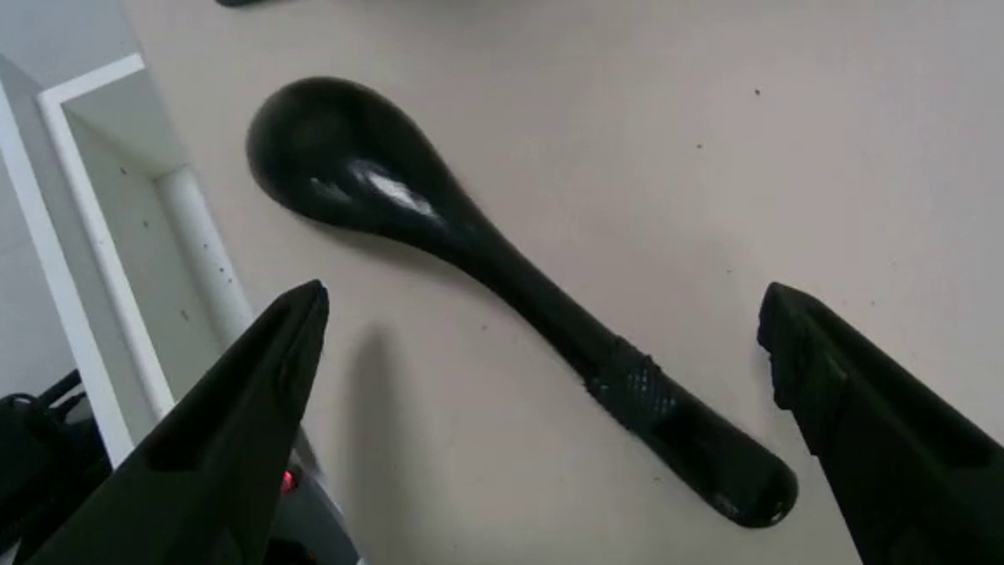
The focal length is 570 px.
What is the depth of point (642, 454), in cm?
13.3
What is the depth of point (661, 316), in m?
0.140
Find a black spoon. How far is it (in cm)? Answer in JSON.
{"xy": [349, 166], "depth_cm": 12.7}
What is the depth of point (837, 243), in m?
0.145
